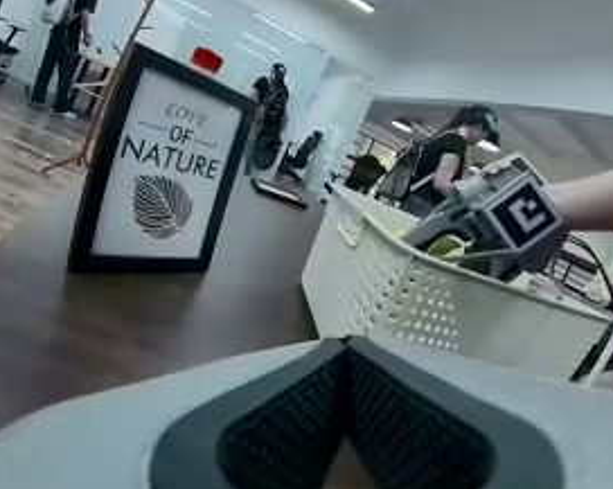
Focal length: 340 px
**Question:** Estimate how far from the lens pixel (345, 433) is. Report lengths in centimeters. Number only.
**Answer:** 10.9

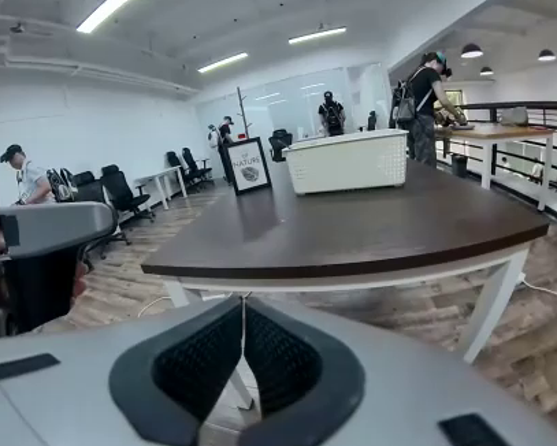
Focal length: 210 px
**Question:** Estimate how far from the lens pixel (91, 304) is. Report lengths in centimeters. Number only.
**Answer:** 130.8

